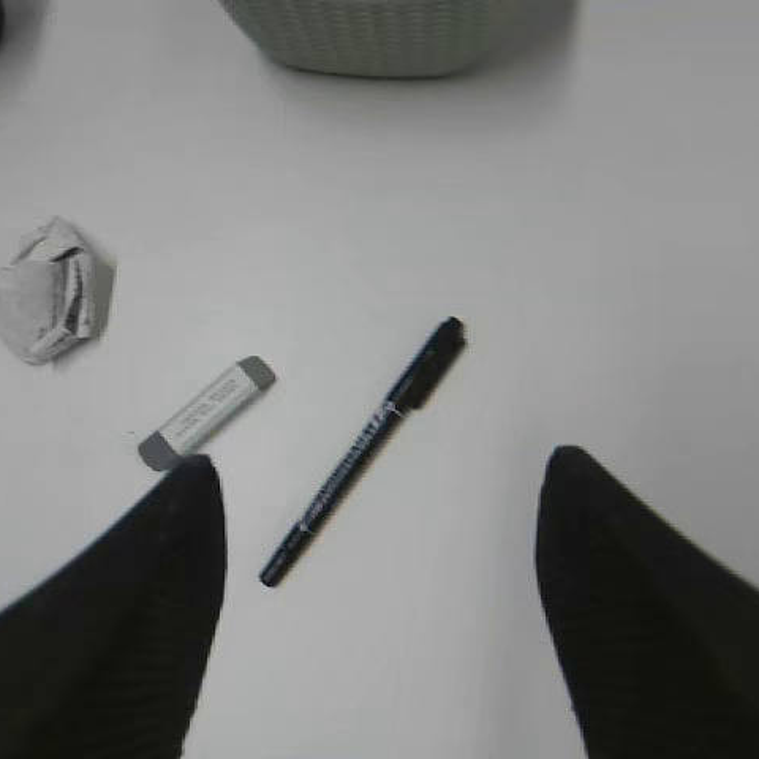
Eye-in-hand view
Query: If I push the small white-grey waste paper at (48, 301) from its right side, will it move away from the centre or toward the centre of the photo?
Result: Away from the centre.
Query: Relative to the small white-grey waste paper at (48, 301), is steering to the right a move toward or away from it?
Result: Away from.
